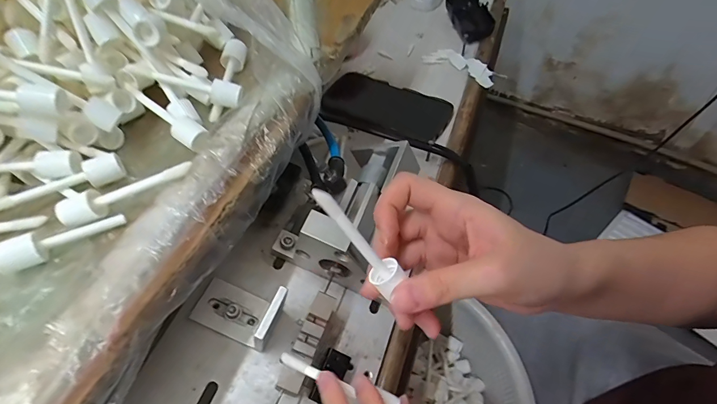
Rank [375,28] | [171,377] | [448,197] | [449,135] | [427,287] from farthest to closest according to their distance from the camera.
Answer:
[375,28]
[449,135]
[171,377]
[448,197]
[427,287]

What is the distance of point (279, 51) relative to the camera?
0.889ft

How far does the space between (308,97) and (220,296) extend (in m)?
0.17

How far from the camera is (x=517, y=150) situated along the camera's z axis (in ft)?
4.46

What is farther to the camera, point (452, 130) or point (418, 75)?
point (418, 75)

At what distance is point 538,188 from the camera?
141.8cm

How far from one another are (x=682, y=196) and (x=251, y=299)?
1540 mm

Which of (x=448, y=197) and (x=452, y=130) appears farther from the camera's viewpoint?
(x=452, y=130)

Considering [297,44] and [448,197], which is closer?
[448,197]

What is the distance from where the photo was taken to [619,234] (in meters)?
1.21

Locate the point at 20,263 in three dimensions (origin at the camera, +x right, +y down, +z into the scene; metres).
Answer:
(-0.187, 0.034, 0.206)

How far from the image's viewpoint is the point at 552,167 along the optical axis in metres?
1.42

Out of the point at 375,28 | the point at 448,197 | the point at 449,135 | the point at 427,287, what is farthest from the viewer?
the point at 375,28

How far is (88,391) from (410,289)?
0.530 feet

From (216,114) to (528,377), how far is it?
44.8 cm

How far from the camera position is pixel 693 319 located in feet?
0.91

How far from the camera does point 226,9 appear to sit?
0.860 ft

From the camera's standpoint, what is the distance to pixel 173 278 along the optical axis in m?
0.21

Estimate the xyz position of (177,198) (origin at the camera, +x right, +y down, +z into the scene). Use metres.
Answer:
(-0.108, -0.002, 0.223)

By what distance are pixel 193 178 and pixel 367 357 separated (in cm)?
19.0

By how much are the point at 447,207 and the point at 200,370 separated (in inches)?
8.24

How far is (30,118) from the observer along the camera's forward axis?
23.5 cm

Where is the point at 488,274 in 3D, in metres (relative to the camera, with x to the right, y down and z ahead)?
(0.068, 0.038, 0.195)
